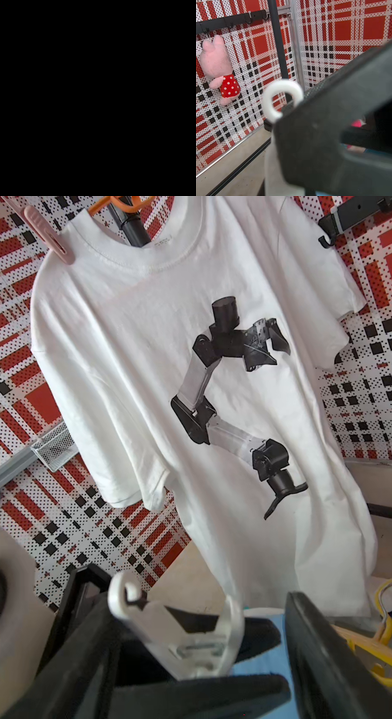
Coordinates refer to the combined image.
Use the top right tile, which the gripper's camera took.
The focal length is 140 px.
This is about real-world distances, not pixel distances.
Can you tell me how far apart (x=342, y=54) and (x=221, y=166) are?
0.663m

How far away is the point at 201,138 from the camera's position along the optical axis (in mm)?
554

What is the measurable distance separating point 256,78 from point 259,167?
0.362 metres

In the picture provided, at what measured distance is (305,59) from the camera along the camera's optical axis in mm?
807

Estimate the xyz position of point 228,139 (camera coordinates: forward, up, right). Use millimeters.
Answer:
(647, -176, -301)

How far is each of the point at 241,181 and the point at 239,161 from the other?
88 millimetres

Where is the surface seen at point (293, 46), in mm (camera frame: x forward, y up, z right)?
(780, 264, -7)

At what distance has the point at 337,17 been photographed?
601mm

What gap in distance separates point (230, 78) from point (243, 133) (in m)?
0.320

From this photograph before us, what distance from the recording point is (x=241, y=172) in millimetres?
507

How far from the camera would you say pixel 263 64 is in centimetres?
68.1

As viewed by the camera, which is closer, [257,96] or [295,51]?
[257,96]

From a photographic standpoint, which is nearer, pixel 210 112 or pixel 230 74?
pixel 230 74

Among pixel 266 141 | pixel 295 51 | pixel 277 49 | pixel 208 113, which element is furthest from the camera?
pixel 295 51

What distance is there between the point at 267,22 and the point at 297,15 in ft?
0.553

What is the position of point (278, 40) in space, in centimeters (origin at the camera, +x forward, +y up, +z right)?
(39.9, 15.0, -4.5)

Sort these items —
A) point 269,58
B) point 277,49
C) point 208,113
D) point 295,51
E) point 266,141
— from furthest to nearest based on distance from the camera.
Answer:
point 295,51
point 269,58
point 266,141
point 208,113
point 277,49

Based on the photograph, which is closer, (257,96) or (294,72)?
(257,96)

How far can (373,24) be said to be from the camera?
53.3 centimetres

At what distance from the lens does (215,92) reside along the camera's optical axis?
0.548m

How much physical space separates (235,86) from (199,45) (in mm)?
173

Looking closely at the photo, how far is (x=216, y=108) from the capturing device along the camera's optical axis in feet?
1.867

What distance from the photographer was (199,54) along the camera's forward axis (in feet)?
1.545
